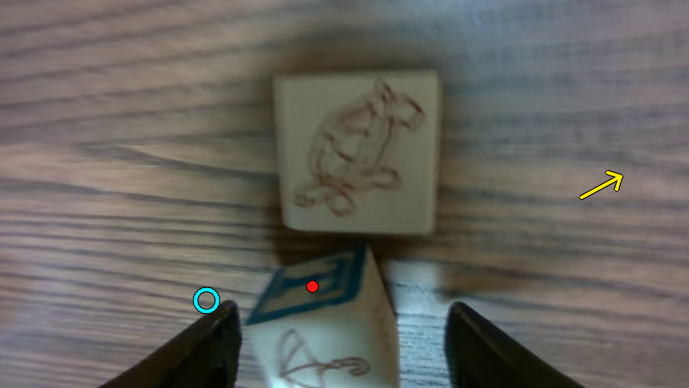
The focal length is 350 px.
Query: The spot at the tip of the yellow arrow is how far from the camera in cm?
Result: 8.9 centimeters.
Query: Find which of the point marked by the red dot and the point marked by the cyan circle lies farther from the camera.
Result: The point marked by the cyan circle.
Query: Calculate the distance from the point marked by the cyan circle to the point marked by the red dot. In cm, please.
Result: 5.0 centimeters.
